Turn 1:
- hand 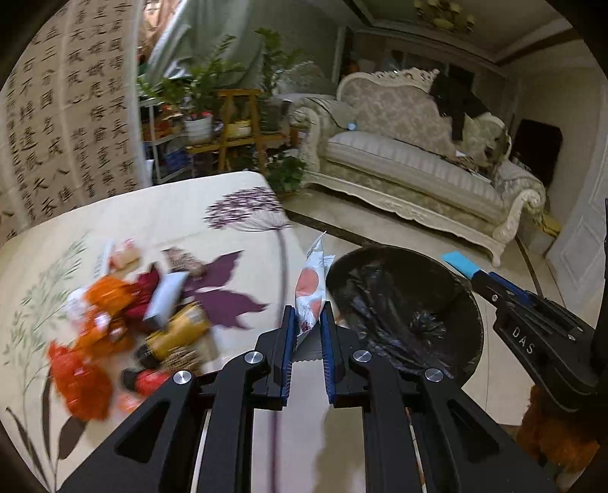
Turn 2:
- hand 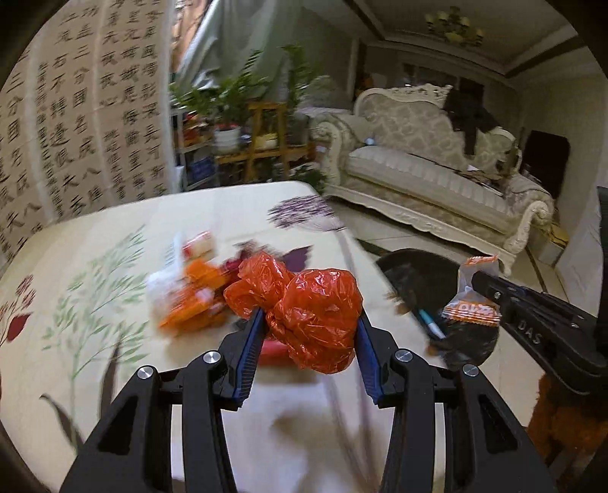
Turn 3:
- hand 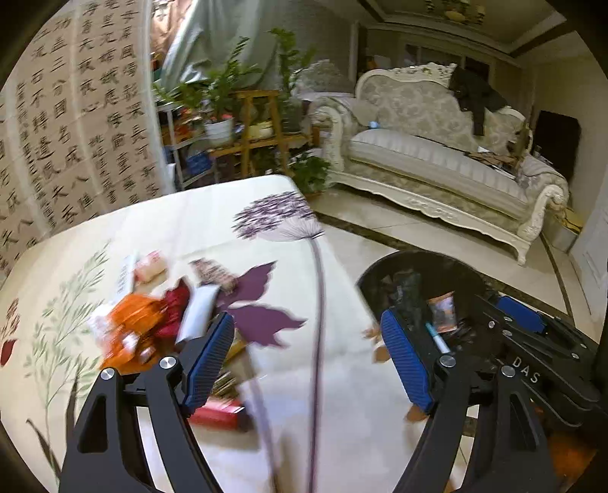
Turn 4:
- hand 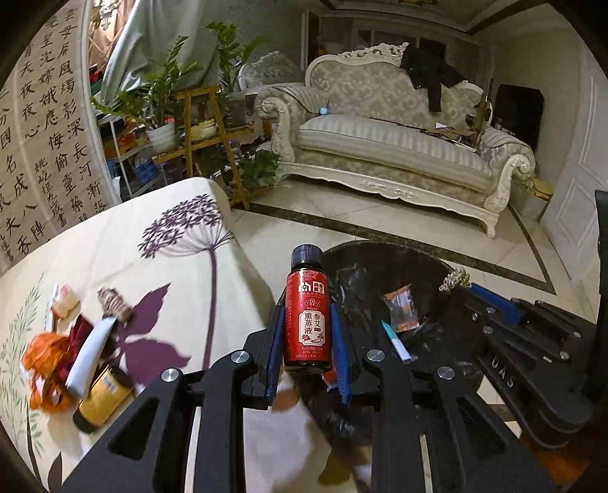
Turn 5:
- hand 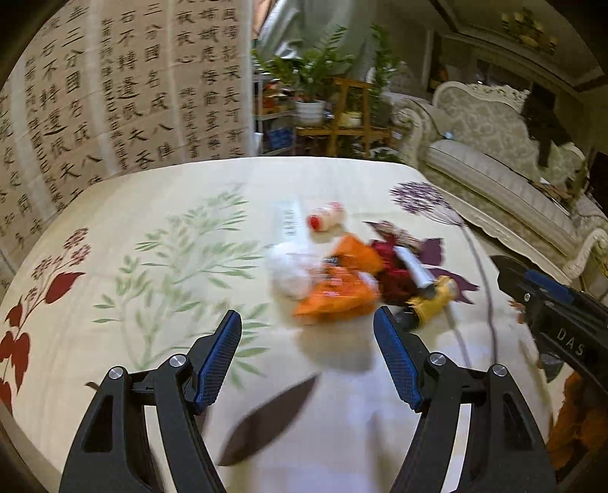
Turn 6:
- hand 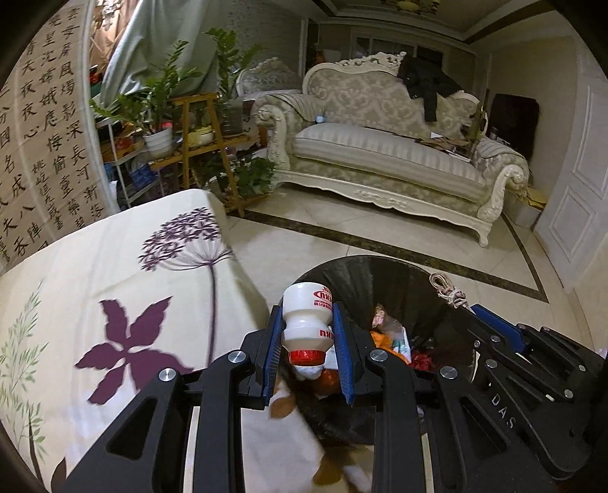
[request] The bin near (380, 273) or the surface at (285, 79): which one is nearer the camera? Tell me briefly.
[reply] Should be the bin near (380, 273).
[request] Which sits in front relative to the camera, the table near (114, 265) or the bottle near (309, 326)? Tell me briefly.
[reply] Looks like the bottle.
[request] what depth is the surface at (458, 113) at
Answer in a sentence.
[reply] I'd say 1337 millimetres.
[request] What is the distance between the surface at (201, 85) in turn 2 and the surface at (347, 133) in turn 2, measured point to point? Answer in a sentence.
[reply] It's about 1006 millimetres.
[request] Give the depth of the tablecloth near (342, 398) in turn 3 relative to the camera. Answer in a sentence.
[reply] The depth is 142 millimetres.
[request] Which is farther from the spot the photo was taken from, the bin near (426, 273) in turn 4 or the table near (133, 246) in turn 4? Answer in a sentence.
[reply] The bin, it's more distant.
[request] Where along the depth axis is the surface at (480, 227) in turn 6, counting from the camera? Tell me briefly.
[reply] Estimated at 1258 millimetres.
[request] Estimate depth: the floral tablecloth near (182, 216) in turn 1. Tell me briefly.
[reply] Somewhere near 296 millimetres.
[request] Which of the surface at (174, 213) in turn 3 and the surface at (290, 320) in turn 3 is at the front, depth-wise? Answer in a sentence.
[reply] Pretty sure it's the surface at (290, 320) in turn 3.
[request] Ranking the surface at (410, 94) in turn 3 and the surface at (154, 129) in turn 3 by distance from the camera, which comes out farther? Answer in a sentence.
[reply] The surface at (410, 94) in turn 3 is deeper.
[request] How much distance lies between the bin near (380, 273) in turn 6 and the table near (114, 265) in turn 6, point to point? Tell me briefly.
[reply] About 386 millimetres, straight-line.
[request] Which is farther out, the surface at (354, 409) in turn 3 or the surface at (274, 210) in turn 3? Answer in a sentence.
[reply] My answer is the surface at (274, 210) in turn 3.
